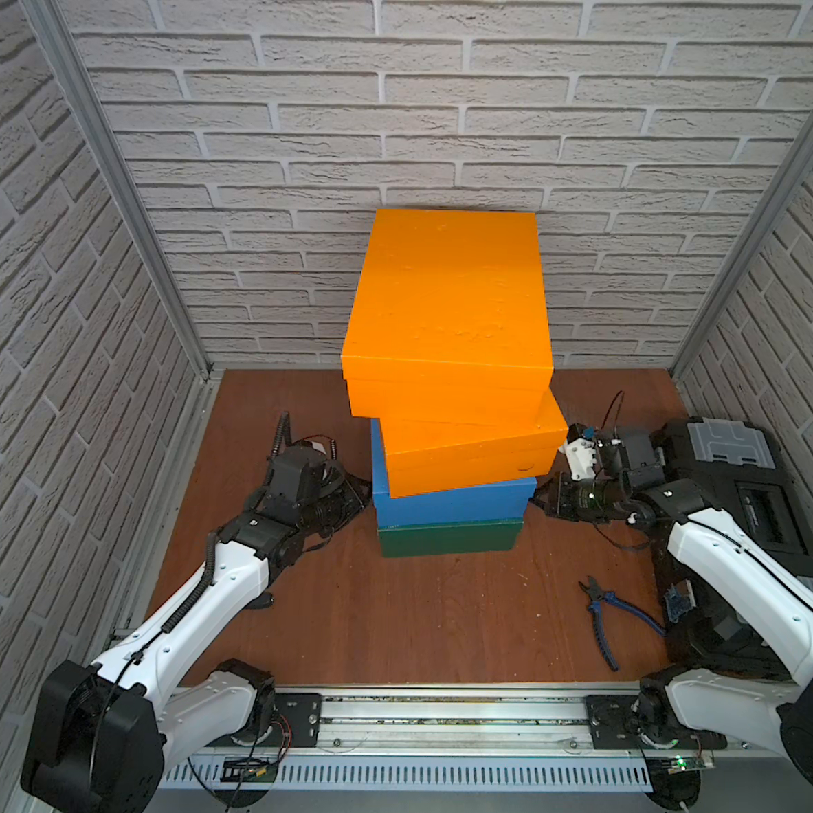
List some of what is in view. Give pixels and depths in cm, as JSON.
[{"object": "blue handled pliers", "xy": [597, 595], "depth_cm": 87.2}]
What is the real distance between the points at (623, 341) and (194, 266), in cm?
99.9
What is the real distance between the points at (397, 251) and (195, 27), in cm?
45.1
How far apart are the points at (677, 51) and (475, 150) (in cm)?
32.7
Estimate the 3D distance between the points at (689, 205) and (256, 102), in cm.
80.4
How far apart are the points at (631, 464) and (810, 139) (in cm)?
67.6
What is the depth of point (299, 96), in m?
0.805
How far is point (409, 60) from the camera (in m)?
0.765
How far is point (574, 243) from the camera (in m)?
1.021
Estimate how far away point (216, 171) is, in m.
0.903
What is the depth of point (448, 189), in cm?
93.1
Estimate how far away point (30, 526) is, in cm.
71.1
